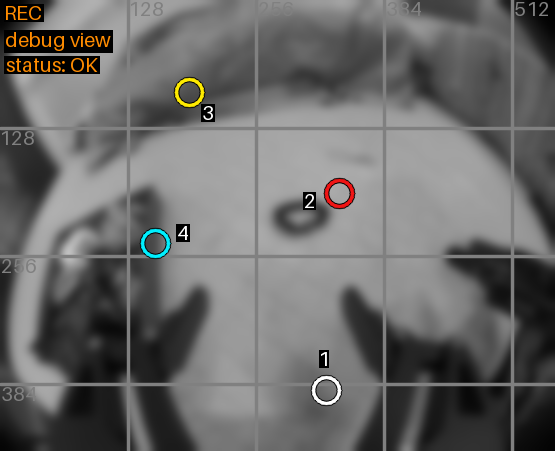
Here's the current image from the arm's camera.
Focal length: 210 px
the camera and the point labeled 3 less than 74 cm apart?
yes
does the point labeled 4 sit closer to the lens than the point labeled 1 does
no
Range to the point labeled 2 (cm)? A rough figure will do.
26
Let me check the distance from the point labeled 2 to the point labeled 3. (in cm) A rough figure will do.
44
